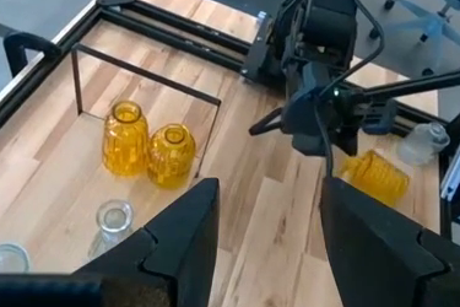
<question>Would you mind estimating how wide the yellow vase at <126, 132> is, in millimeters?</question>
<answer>It's about 55 millimeters across.</answer>
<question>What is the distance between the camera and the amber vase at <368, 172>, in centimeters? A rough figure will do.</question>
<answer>The depth is 66 centimeters.</answer>
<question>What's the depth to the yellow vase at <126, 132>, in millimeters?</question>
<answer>It's about 491 millimeters away.</answer>
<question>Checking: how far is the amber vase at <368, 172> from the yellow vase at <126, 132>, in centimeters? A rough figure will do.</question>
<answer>About 39 centimeters apart.</answer>
